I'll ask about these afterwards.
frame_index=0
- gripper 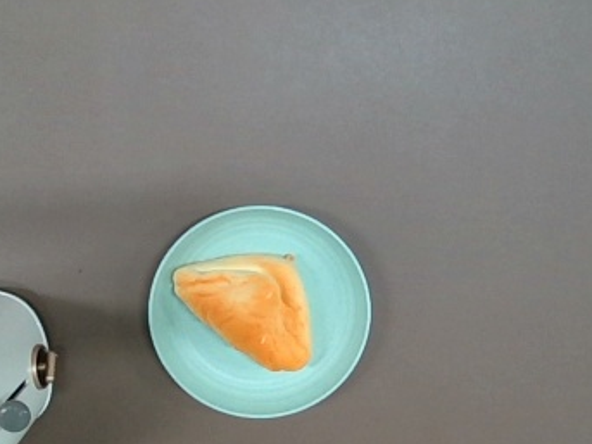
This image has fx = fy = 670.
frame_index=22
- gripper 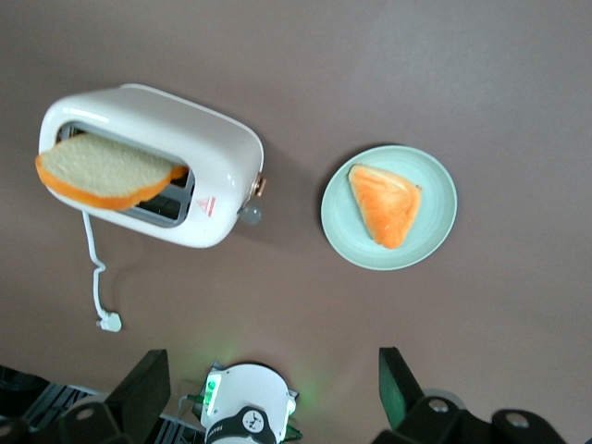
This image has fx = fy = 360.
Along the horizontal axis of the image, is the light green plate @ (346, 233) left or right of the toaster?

Right

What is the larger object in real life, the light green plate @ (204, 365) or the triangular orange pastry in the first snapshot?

The light green plate

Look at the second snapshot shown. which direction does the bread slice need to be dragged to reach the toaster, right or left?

Right

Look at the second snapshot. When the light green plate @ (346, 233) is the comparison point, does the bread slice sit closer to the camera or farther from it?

Closer

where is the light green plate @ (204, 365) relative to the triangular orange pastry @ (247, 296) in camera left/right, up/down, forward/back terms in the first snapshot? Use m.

0.043 metres to the left, 0.069 metres down, 0.051 metres forward

